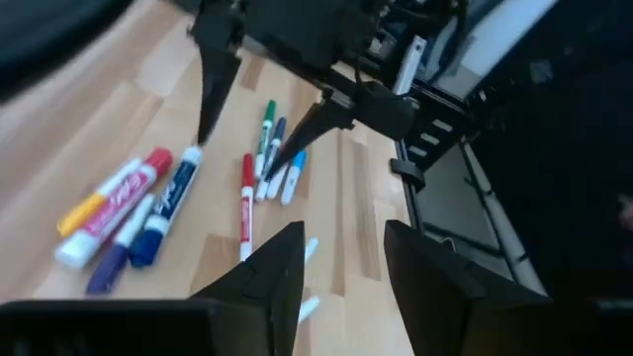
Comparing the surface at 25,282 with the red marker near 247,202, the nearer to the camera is the surface at 25,282.
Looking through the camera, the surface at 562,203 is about 1850mm away.
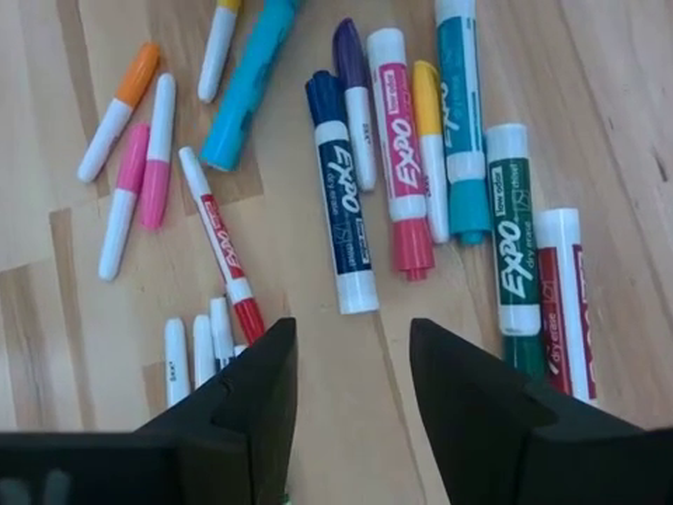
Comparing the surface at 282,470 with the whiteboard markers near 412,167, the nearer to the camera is the surface at 282,470.
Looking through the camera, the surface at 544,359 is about 197mm away.
